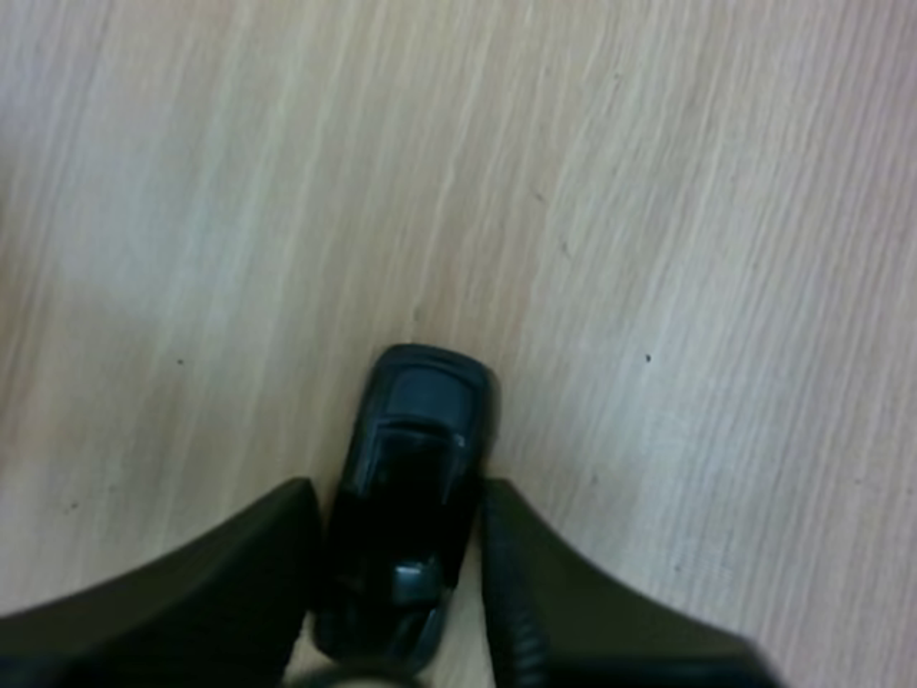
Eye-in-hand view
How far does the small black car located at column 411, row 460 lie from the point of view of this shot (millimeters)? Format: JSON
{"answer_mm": 108}
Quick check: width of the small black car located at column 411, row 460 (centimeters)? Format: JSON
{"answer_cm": 2.7}
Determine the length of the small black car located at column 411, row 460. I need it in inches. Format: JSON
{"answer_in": 2.4}
